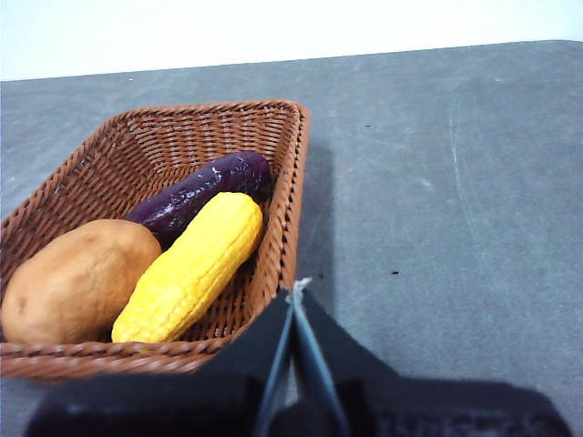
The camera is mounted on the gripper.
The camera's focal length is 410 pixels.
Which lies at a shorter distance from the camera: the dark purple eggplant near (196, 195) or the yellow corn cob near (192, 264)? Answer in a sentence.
Of the dark purple eggplant near (196, 195) and the yellow corn cob near (192, 264), the shallower in depth is the yellow corn cob.
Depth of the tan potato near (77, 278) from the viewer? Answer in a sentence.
The z-distance from the camera to the tan potato near (77, 278) is 22.2 centimeters.
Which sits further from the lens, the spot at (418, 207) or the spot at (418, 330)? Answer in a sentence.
As for the spot at (418, 330) and the spot at (418, 207), the farther away is the spot at (418, 207).
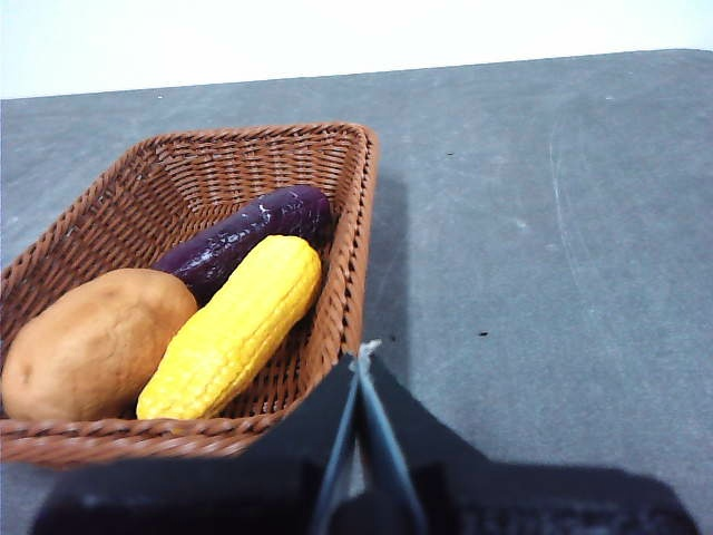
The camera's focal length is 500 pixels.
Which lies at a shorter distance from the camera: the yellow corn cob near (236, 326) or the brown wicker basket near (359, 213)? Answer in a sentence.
Of the yellow corn cob near (236, 326) and the brown wicker basket near (359, 213), the shallower in depth is the yellow corn cob.
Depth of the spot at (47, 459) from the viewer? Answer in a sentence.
The z-distance from the camera to the spot at (47, 459) is 18.2 centimeters.
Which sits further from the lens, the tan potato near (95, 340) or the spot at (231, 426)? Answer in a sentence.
As for the spot at (231, 426) and the tan potato near (95, 340), the farther away is the tan potato near (95, 340).
